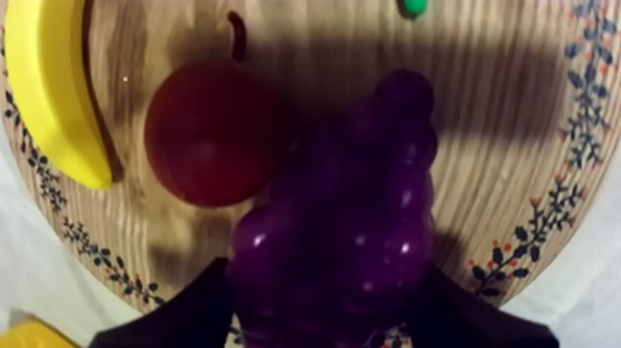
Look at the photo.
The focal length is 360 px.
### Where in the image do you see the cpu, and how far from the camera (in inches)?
I don't see the cpu anywhere in the frame.

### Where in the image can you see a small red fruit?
(213, 134)

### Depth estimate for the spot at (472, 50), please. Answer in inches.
The distance from the camera to the spot at (472, 50) is 4.6 inches.

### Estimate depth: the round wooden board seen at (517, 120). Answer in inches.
The picture puts the round wooden board seen at (517, 120) at a depth of 4.8 inches.

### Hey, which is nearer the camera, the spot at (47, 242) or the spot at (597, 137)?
Of the spot at (47, 242) and the spot at (597, 137), the lower depth value goes to the spot at (597, 137).

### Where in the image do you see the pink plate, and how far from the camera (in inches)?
This photo doesn't show any pink plate.

